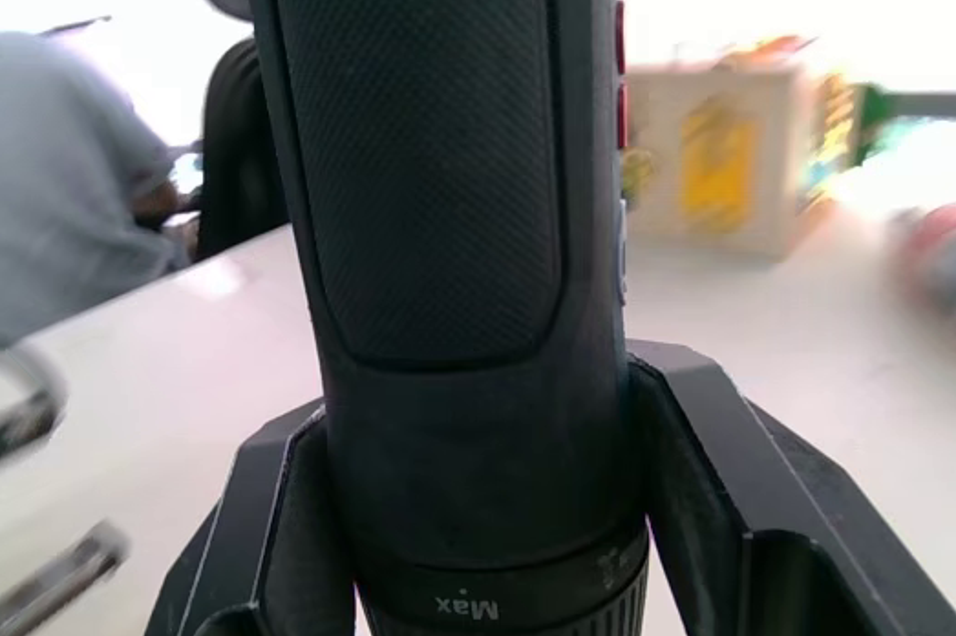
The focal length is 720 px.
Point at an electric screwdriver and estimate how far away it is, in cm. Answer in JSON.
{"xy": [441, 74], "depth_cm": 6.0}
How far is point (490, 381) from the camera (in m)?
0.070
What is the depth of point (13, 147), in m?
0.890
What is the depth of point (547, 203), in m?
0.065
